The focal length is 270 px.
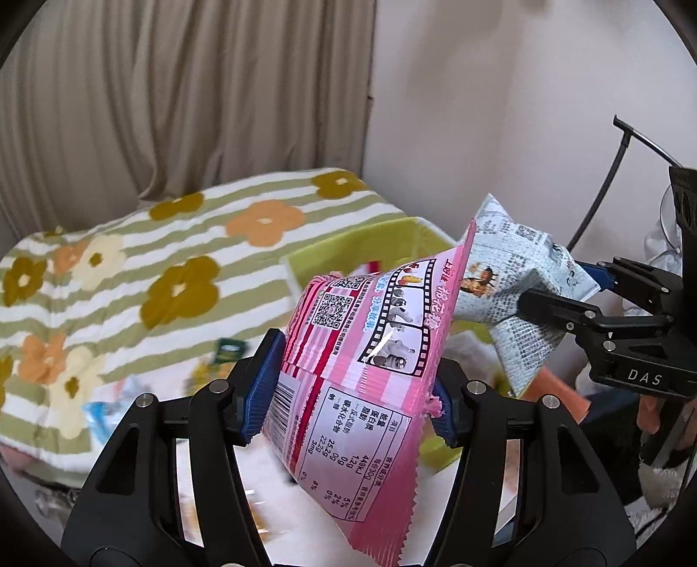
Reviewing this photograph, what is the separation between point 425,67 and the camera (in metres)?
0.83

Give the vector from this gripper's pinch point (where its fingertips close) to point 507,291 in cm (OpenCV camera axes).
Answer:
(9.2, -2.1, 0.3)

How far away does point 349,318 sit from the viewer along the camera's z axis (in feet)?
0.31

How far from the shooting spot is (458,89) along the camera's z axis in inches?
29.81

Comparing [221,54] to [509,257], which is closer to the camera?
[509,257]

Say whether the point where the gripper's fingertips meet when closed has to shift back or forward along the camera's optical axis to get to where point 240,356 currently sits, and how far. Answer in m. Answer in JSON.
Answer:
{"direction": "forward", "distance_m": 0.225}

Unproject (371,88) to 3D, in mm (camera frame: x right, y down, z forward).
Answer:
(121, -930, 1165)

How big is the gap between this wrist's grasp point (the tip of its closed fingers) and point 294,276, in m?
0.23

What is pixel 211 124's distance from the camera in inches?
40.42

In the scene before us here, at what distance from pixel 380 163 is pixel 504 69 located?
831 millimetres

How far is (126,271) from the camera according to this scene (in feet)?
2.27

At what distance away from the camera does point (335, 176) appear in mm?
1233

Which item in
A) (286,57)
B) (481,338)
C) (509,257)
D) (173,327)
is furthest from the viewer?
(286,57)

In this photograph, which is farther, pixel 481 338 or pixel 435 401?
pixel 481 338

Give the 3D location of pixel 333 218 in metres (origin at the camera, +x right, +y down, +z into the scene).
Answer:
(-0.054, -0.179, 0.978)

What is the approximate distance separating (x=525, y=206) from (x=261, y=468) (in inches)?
36.57

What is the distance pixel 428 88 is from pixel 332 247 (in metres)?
0.91

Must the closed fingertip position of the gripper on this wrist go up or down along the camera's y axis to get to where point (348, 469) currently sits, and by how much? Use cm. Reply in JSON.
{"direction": "down", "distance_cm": 2.8}

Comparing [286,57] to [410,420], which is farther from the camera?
[286,57]

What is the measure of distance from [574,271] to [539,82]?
759mm

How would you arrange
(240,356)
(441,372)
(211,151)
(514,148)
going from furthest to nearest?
(211,151)
(514,148)
(240,356)
(441,372)

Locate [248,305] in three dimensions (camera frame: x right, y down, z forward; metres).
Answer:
(-0.261, 0.101, 0.666)

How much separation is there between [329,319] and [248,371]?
36 millimetres

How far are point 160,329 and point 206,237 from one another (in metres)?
0.41

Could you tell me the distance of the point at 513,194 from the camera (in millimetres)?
735

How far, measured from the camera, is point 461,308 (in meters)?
0.15

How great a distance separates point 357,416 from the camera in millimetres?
72
